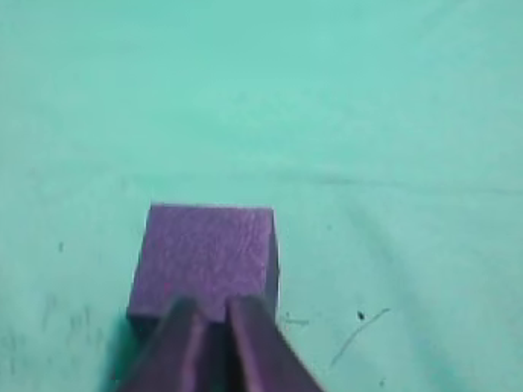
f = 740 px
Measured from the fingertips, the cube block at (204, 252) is 0.197 m away.
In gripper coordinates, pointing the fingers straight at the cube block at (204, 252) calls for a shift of 0.001 m to the right and 0.104 m down.
